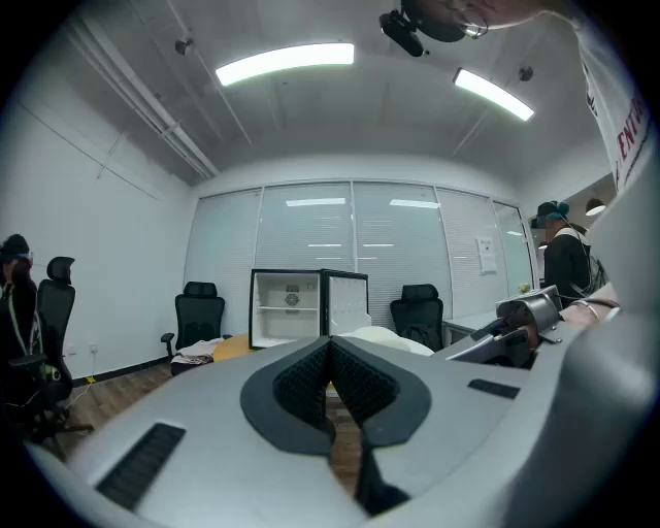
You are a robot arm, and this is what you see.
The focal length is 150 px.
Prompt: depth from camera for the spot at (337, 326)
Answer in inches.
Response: About 30.5 in from the camera.

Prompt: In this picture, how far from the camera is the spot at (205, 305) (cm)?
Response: Its depth is about 129.1 cm.

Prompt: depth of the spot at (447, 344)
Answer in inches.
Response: Somewhere near 46.4 in.

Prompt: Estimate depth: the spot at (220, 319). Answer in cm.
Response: The spot at (220, 319) sits about 134.4 cm away.

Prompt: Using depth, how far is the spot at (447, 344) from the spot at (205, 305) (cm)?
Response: My estimate is 239.8 cm.

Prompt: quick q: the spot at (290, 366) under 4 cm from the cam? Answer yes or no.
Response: no

